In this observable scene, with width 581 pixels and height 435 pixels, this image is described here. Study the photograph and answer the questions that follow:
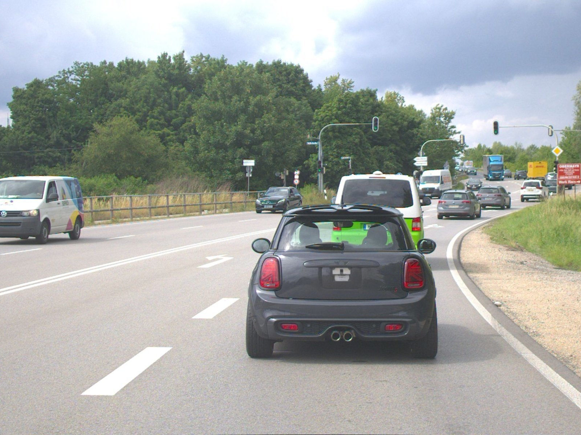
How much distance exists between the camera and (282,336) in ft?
34.6

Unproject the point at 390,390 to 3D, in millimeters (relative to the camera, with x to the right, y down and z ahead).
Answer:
(772, 1332, 9605)

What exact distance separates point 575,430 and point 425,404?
1.29 metres

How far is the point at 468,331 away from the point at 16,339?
4.91 metres

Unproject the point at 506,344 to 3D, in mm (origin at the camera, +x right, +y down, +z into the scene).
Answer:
(2201, 1290, 12659)

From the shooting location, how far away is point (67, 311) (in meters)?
16.0

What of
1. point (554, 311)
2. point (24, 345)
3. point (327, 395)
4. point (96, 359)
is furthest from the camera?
point (554, 311)

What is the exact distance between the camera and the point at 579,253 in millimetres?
31853

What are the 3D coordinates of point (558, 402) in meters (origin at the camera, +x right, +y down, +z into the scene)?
(1.96, 1.34, 9.07)

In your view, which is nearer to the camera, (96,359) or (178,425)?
(178,425)

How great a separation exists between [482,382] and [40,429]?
3.74 metres

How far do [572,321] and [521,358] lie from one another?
193 inches

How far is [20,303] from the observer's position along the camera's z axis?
1707 cm

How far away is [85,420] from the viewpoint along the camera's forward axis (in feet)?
27.3

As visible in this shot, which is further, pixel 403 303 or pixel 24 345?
pixel 24 345

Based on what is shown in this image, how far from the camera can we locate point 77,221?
123 ft

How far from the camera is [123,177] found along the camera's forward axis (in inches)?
3095

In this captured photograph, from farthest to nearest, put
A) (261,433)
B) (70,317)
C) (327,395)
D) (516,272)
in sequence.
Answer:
(516,272)
(70,317)
(327,395)
(261,433)

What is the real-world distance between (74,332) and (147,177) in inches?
2587

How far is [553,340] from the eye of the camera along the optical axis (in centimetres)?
1379

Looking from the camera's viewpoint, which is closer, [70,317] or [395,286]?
[395,286]

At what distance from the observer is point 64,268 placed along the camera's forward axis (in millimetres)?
24797

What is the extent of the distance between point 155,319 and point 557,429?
7.87 m
